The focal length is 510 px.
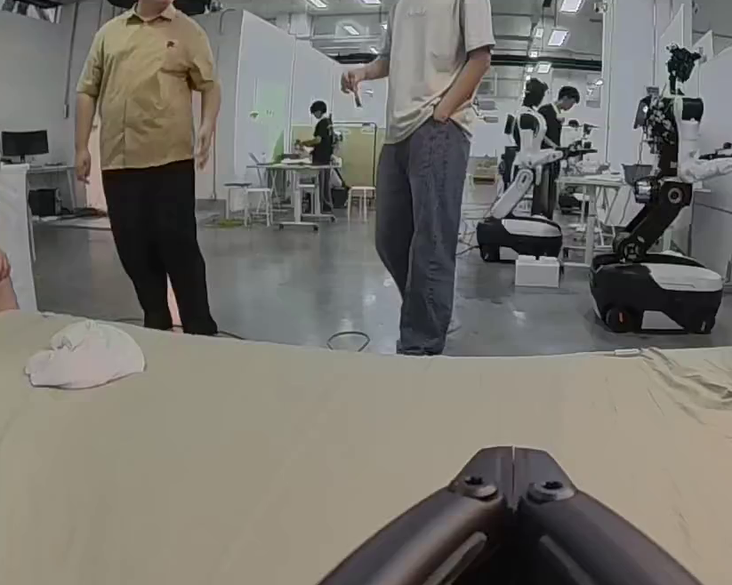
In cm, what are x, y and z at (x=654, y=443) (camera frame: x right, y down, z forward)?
(37.5, 21.8, 59.0)

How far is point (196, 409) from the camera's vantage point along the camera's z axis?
30.64 inches

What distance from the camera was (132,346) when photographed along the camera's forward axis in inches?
38.52

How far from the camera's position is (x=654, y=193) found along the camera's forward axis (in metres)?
2.228

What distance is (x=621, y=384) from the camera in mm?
778

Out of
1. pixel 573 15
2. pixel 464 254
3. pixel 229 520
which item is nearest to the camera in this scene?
pixel 229 520

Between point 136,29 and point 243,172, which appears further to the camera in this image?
point 243,172

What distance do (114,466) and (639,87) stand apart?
19.457ft

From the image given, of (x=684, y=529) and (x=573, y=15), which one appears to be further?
(x=573, y=15)

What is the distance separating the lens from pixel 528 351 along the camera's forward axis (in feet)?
7.242

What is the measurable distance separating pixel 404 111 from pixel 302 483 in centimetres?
150.9

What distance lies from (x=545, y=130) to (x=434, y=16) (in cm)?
240.7

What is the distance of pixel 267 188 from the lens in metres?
6.242

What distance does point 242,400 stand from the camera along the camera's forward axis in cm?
80.9

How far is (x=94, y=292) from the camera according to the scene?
10.815 feet

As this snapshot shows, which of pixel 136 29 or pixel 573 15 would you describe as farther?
pixel 573 15

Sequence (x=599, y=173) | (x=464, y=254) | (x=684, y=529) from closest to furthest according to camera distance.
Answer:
(x=684, y=529)
(x=599, y=173)
(x=464, y=254)

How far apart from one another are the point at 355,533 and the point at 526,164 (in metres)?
3.697

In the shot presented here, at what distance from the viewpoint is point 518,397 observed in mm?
778

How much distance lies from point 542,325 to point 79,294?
301.4 centimetres

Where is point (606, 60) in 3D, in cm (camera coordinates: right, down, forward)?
(266.6, -270.1, 490.7)

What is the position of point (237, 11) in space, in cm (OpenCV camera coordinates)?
(-211.0, -394.8, 660.9)

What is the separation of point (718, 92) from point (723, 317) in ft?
5.963
